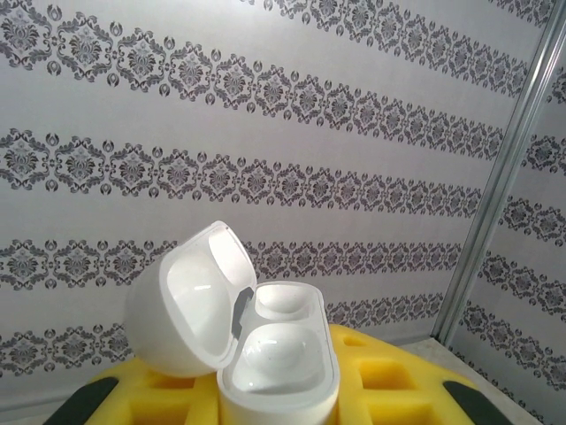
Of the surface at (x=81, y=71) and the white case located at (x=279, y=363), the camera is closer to the white case located at (x=279, y=363).
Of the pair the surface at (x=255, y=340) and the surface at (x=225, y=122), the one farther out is the surface at (x=225, y=122).
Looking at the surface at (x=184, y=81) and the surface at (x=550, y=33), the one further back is the surface at (x=550, y=33).
